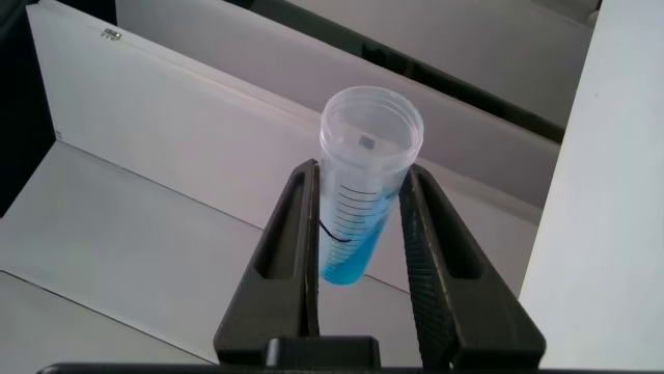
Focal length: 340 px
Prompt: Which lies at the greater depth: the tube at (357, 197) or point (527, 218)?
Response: Point (527, 218).

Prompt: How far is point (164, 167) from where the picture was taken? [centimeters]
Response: 101.6 cm.

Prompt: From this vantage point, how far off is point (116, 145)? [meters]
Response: 1.018 m.

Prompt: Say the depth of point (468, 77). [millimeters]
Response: 1362 mm.

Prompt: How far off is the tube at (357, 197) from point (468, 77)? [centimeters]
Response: 144.0 cm.

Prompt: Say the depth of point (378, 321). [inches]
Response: 39.7 in.

